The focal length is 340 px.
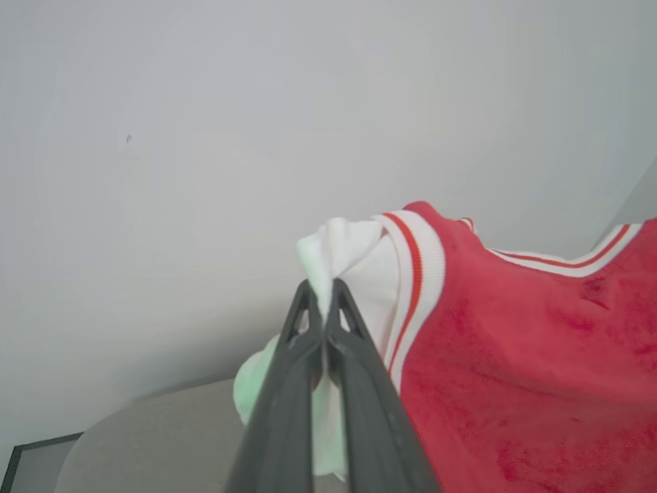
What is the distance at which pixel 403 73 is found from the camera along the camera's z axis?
34.9cm

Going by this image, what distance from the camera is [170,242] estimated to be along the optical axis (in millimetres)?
431

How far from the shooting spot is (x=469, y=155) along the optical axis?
1.442 feet

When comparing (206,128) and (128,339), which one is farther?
(128,339)

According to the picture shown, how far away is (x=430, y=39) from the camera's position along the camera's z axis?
33.4cm

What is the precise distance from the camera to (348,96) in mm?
352

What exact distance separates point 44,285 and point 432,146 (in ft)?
1.734

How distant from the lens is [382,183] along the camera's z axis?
43.9 centimetres

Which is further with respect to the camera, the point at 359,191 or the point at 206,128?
the point at 359,191

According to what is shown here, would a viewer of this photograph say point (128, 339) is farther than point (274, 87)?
Yes

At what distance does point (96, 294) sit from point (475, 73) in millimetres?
559

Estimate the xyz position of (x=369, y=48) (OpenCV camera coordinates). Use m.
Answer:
(0.040, -0.195, 0.326)

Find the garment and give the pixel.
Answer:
(560, 355)

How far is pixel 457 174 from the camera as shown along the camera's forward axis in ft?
1.495

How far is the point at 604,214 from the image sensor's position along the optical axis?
59.5cm

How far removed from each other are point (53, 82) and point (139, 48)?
0.279ft

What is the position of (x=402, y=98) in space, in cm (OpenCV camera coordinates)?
(8.1, -16.3, 36.6)

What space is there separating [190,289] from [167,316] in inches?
2.70
